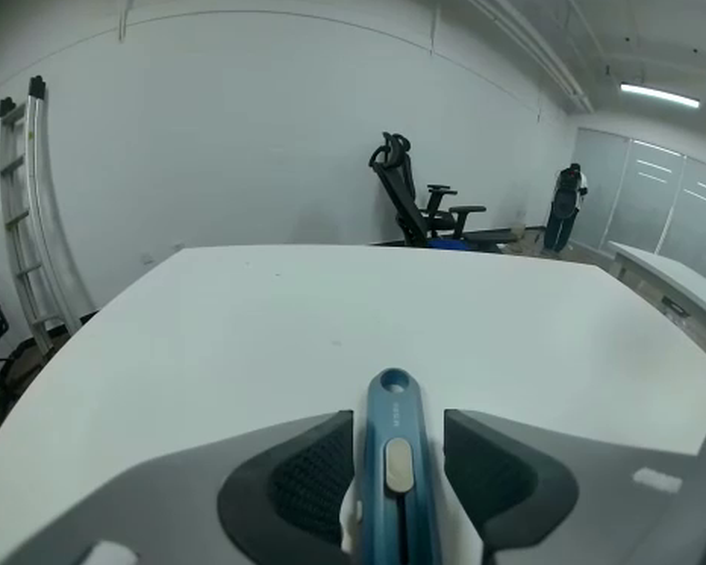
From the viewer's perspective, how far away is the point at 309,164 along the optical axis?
174.9 centimetres

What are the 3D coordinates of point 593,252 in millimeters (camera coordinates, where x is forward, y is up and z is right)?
(2788, 705, 4228)

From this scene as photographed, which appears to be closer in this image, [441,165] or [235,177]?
[235,177]

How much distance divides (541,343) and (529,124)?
3956 mm

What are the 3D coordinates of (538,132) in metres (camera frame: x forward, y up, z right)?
(2.492, 2.396, 2.641)

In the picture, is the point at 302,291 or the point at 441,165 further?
the point at 441,165

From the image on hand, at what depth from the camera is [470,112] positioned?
205.5cm

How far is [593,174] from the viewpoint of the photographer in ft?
8.494

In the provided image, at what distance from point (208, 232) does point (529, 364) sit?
6.516 ft

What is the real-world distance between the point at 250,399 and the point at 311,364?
1.88 inches

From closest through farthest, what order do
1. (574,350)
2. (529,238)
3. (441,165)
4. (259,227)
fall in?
(574,350) < (259,227) < (441,165) < (529,238)

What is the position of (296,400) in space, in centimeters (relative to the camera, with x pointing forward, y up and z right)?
(13.5, -7.4, -3.8)

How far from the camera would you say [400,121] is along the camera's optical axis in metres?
1.859

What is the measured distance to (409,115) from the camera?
186.2 cm

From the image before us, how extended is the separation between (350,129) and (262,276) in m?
1.923

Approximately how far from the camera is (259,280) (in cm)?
26.4

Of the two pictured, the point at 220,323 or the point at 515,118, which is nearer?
the point at 220,323

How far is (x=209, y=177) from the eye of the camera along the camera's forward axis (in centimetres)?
149.5

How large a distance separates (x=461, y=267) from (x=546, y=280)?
128mm

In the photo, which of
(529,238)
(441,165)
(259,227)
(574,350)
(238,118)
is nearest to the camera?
(574,350)

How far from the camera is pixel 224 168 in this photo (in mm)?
1514

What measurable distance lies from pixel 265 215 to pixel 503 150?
2.943m

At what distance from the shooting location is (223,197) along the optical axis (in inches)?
62.61
